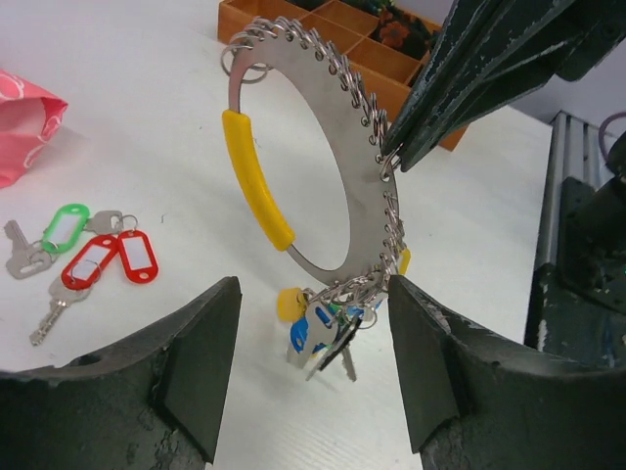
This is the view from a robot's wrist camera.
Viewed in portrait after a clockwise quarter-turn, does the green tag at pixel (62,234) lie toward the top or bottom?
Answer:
top
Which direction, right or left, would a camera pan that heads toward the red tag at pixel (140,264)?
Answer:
left
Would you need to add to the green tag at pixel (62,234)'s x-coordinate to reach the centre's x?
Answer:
yes
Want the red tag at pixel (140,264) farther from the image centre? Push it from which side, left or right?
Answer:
right
